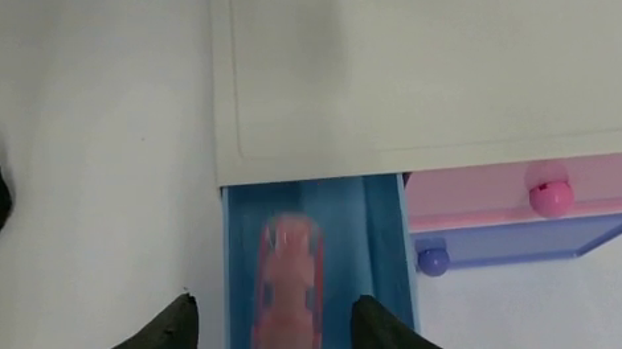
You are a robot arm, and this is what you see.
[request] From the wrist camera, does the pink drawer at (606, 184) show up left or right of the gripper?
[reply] right
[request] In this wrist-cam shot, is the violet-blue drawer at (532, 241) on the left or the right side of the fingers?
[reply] right
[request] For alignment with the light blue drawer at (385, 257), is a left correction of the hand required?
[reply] No
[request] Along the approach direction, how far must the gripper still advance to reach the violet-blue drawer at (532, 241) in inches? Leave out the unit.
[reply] 4.5
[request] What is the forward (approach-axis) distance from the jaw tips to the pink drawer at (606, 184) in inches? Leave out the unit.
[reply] 3.6
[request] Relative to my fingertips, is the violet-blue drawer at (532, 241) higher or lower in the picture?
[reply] Higher
